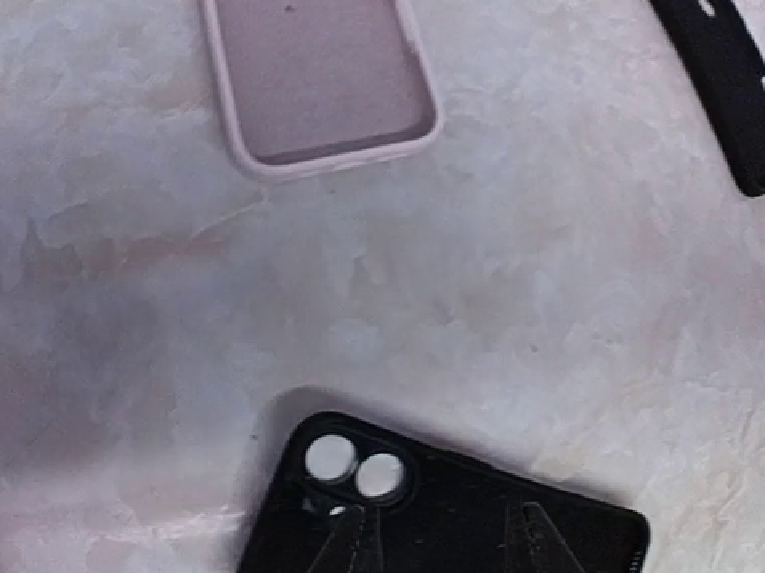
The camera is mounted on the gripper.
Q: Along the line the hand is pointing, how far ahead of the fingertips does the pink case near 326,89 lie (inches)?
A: In the pointing direction, the distance still to close between the jaws and the pink case near 326,89 is 5.3 inches.
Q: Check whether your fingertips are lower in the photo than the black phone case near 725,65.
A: Yes.
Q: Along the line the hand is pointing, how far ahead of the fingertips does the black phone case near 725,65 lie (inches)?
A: In the pointing direction, the distance still to close between the jaws and the black phone case near 725,65 is 9.6 inches.
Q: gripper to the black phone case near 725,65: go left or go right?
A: To grasp the black phone case near 725,65, the jaws have to slide right.
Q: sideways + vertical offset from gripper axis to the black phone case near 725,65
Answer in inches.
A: To center the black phone case near 725,65 on the tool axis, the gripper moves 6.7 inches right and 2.2 inches up.
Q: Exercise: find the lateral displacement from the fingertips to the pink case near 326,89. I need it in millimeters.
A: The off-center distance of the pink case near 326,89 from the gripper centerline is 40 millimeters left.
